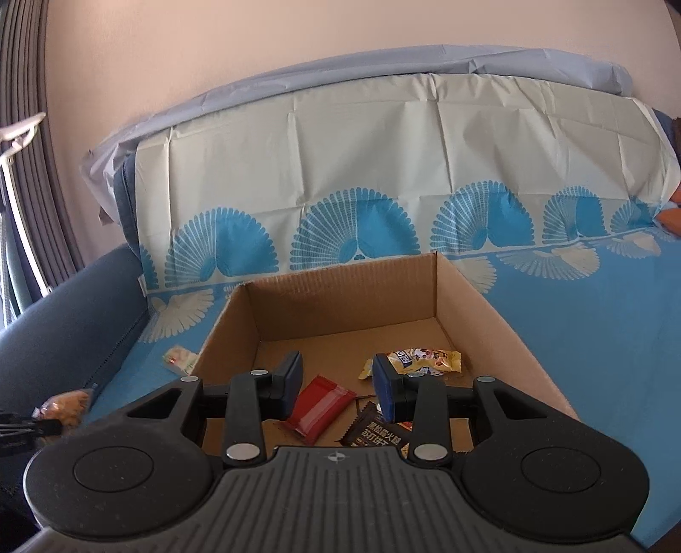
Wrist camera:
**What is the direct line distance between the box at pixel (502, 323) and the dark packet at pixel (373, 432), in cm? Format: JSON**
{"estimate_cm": 14.8}

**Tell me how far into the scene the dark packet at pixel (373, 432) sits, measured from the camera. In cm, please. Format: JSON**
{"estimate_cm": 25.6}

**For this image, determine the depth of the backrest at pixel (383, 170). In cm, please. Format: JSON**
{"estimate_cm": 64.4}

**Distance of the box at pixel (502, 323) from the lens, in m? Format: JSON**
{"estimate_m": 0.249}

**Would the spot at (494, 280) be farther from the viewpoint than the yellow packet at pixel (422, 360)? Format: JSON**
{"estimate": true}

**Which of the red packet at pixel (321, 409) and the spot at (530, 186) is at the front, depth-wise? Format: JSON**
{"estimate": "red packet at pixel (321, 409)"}

